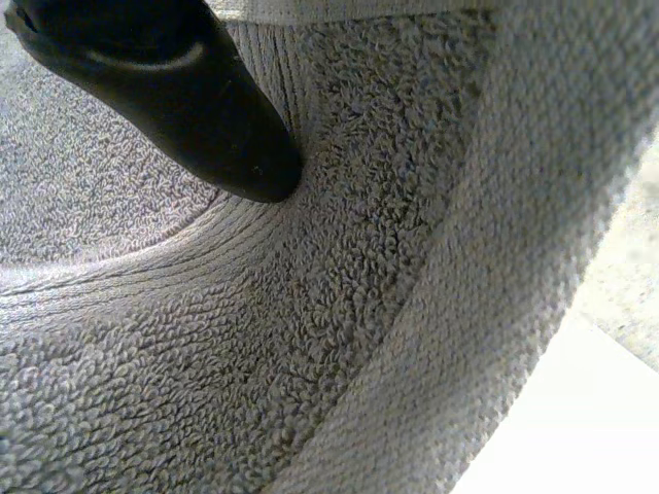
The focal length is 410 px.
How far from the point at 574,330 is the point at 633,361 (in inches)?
3.04

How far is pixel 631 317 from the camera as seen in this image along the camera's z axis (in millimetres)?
461

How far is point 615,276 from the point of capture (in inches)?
18.38

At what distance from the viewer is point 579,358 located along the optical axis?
0.406 m

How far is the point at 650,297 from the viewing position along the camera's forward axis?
449 mm

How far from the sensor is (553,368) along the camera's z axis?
0.374 meters

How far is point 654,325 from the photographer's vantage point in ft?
1.474

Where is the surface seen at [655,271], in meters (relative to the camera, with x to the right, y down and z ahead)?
(0.364, 0.030, 0.444)

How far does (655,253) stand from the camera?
442 mm

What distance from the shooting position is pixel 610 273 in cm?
46.9

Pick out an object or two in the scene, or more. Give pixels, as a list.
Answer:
- towel (310, 341)

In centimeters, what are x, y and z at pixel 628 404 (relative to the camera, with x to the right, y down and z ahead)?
(28.3, 15.1, 37.5)
